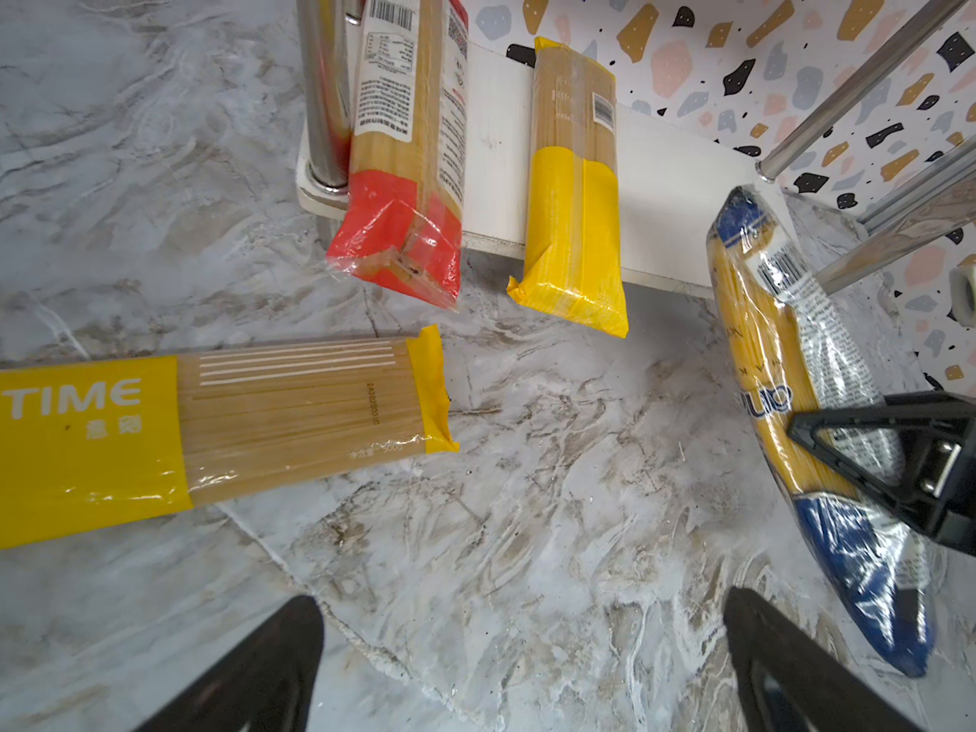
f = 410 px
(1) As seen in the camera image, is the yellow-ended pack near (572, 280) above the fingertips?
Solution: yes
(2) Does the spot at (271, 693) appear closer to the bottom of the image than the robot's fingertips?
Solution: yes
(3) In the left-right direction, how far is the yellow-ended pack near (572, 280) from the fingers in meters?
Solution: 0.035 to the right
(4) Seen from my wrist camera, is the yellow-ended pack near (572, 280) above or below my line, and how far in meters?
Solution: 0.022 up
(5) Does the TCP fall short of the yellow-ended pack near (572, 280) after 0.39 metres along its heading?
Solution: no
